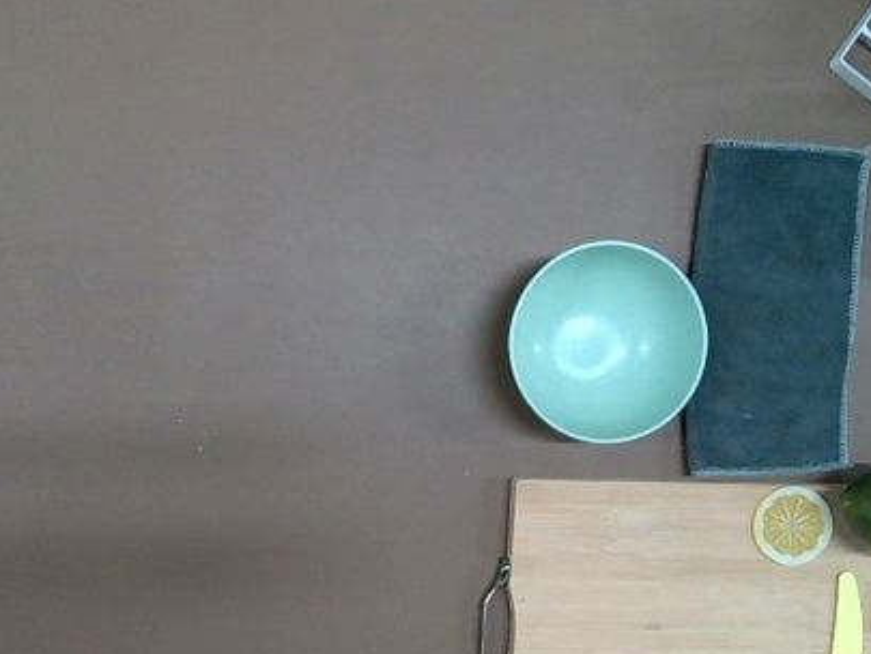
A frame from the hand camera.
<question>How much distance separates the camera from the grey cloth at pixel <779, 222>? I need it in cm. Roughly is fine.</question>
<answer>About 59 cm.</answer>
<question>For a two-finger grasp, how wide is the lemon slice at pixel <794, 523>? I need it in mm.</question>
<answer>About 59 mm.</answer>
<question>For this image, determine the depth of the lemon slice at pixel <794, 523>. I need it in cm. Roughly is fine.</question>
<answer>About 60 cm.</answer>
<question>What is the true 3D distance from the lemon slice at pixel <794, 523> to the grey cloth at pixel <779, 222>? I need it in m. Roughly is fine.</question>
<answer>About 0.22 m.</answer>
